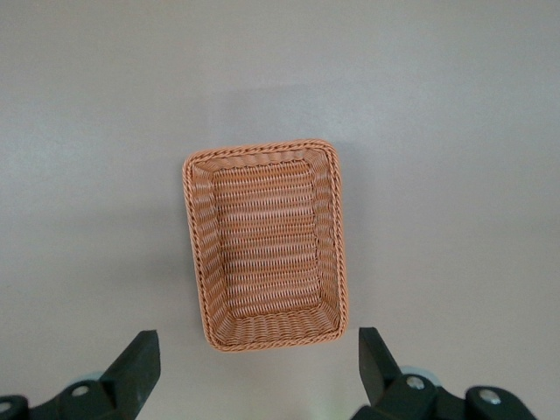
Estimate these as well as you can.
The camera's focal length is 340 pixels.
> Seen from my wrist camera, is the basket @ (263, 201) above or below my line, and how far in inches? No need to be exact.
up: 1
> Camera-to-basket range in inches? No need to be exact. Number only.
23
